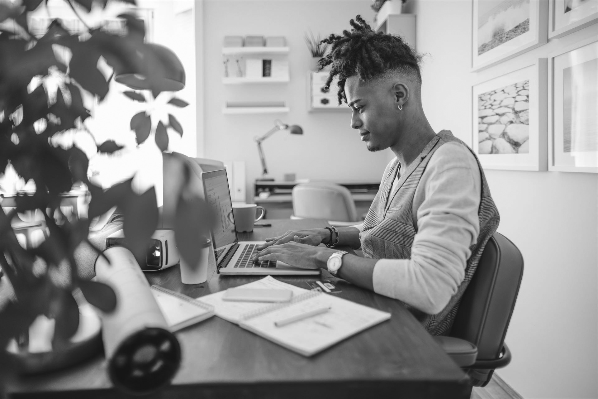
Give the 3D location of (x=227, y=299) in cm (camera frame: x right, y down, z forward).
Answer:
(-15, 20, 84)

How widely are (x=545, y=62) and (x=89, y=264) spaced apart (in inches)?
70.7

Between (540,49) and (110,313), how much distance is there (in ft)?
6.44

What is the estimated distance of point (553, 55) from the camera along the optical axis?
162 cm

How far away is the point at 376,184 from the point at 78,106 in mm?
3587

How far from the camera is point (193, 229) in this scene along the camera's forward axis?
23cm

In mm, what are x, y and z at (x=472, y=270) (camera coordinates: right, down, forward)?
(427, 175, 1018)

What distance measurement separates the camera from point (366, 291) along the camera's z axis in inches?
36.3

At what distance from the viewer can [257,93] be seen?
4.07 meters

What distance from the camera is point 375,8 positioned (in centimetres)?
356

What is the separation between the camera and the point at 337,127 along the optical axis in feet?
13.6

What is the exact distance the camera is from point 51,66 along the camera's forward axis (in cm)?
28

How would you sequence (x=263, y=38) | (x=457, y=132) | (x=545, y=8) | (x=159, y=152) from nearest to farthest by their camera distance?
(x=159, y=152), (x=545, y=8), (x=457, y=132), (x=263, y=38)

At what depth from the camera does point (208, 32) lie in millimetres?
4027

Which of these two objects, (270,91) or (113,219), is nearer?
(113,219)

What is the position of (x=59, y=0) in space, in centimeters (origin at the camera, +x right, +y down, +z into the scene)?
(-16, -13, 28)

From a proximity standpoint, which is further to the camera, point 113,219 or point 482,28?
point 482,28

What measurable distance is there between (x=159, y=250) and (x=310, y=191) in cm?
174

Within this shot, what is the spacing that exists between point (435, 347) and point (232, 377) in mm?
307

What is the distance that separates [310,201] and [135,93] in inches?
94.5

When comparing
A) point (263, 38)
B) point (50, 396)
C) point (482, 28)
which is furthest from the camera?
point (263, 38)

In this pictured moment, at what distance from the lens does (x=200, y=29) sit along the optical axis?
3.96 metres

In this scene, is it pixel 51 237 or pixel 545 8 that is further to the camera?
pixel 545 8
